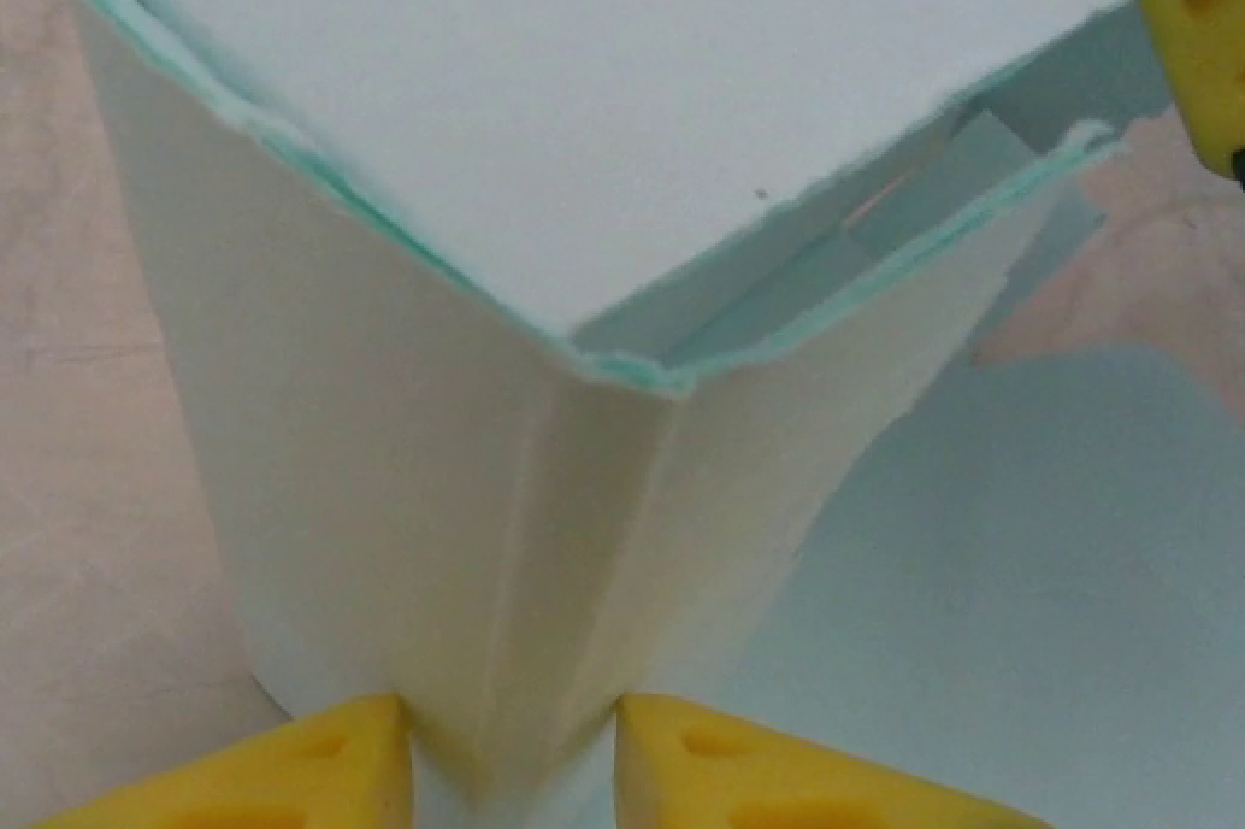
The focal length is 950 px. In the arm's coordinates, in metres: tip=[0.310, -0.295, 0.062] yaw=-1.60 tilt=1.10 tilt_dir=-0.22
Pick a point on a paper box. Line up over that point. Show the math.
Paper box: at (473, 434)
Where the gripper would land: (514, 746)
Offset right in the image ≈ -0.019 m
Offset up in the image ≈ 0.005 m
Image right, in the arm's axes = (cos(yaw), sin(yaw)) = (cos(-1.60), sin(-1.60)) = (-0.029, -1.000)
Image up, in the arm's axes = (-sin(yaw), cos(yaw)) = (1.000, -0.029)
Move = offset right × image right + offset up × image up = -0.019 × (-0.029, -1.000) + 0.005 × (1.000, -0.029) = (0.006, 0.019) m
Target = tip + move = (0.310, -0.295) + (0.006, 0.019) = (0.316, -0.276) m
Distance to move = √(0.006² + 0.019²) = 0.01992 m
Lined up before moving (within 0.02 m)? 0.01992 < 0.02, so yes
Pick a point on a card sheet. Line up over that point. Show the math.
Card sheet: at (1051, 603)
Where the gripper would land: (514, 746)
Offset right in the image ≈ 0.130 m
Offset up in the image ≈ 0.048 m
Image right, in the arm's axes = (cos(yaw), sin(yaw)) = (cos(-1.60), sin(-1.60)) = (-0.029, -1.000)
Image up, in the arm's axes = (-sin(yaw), cos(yaw)) = (1.000, -0.029)
Move = offset right × image right + offset up × image up = 0.130 × (-0.029, -1.000) + 0.048 × (1.000, -0.029) = (0.044, -0.131) m
Target = tip + move = (0.310, -0.295) + (0.044, -0.131) = (0.354, -0.426) m
Distance to move = √(0.044² + (-0.131)²) = 0.138 m
Lined up before moving (within 0.02 m)? 0.138 ≥ 0.02, so no
